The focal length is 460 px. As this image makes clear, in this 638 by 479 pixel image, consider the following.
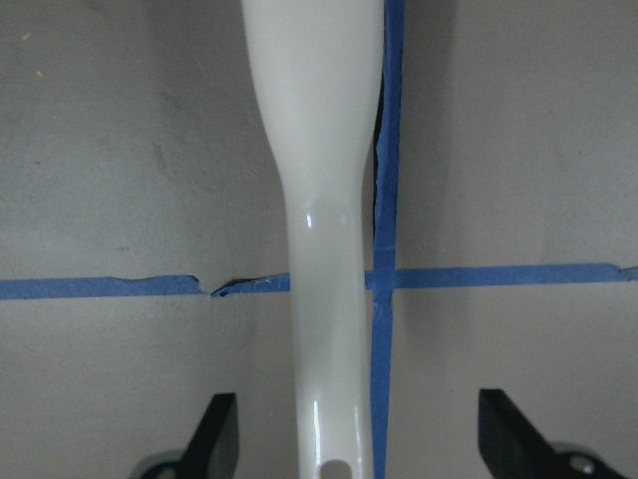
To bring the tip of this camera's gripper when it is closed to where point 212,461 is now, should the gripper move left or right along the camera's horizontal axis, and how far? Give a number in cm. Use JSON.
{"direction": "left", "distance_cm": 4.0}

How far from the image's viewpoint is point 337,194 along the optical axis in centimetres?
13.3

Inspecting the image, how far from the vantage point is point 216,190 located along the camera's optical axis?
7.65 inches

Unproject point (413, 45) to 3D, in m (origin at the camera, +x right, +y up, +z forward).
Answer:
(0.035, 0.074, 0.174)

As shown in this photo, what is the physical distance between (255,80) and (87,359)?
17.0cm

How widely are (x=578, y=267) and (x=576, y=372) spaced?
60 mm

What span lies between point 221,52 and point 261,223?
0.069 metres

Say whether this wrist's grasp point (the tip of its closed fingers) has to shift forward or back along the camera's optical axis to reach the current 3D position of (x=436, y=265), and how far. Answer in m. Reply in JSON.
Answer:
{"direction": "forward", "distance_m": 0.049}

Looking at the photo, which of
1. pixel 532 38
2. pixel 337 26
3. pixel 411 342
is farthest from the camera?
pixel 411 342

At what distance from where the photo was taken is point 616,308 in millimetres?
220

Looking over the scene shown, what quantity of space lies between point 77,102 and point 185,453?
0.139 metres

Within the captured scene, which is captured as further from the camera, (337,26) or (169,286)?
(169,286)

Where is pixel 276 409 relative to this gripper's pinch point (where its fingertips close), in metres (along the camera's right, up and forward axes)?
(-0.035, -0.030, 0.079)

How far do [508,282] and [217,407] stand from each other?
14.3cm

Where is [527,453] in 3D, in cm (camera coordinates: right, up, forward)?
(5.0, -5.2, 11.2)

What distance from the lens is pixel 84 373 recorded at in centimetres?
22.9

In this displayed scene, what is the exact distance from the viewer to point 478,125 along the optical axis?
186 mm

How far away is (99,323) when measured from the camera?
0.716 ft

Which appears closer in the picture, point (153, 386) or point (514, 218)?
point (514, 218)

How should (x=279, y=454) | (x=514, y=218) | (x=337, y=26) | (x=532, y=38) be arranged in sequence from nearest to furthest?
(x=337, y=26)
(x=532, y=38)
(x=514, y=218)
(x=279, y=454)

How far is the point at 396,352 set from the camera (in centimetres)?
22.7

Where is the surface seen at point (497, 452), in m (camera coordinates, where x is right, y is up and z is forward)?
(0.051, -0.060, 0.132)

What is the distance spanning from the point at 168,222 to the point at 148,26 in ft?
0.252

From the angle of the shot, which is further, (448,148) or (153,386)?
(153,386)

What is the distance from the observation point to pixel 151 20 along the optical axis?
0.169 metres

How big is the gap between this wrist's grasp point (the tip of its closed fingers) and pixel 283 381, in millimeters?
80

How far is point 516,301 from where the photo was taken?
0.218m
